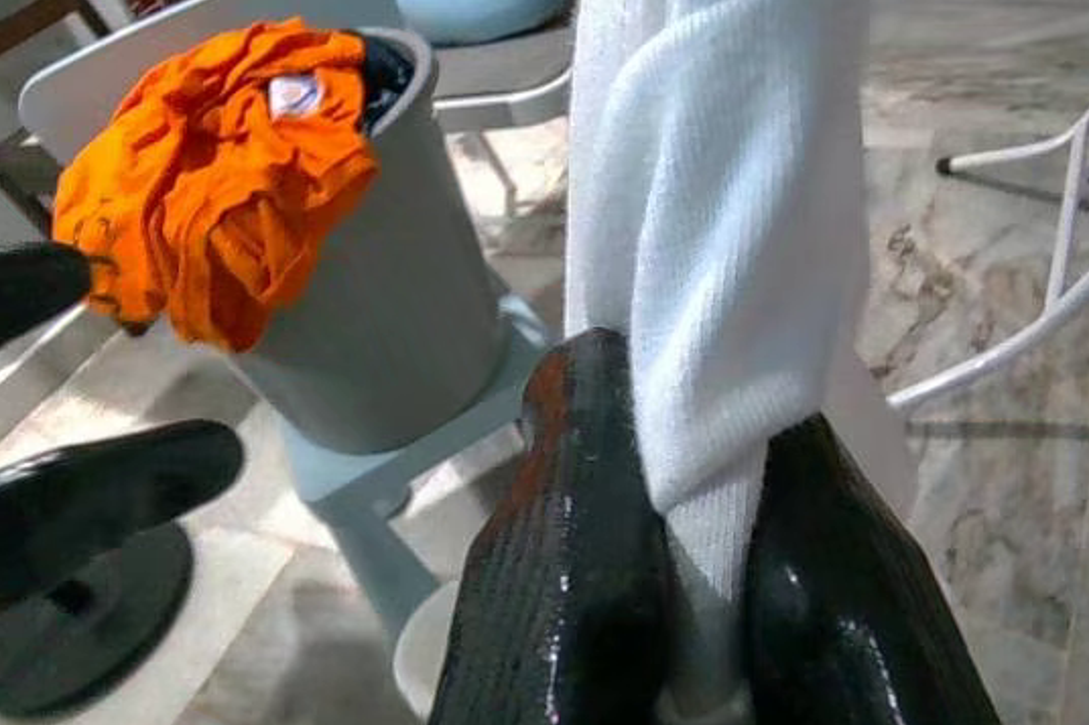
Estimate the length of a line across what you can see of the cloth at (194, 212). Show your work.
Physical size ≈ 26.4 cm
Edges: (125, 324), (308, 29)
Apparent size = √((308 − 125)² + (324 − 29)²) = 347 px
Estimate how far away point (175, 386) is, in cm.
142.2
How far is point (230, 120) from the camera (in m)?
0.60
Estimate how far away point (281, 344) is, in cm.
65.7
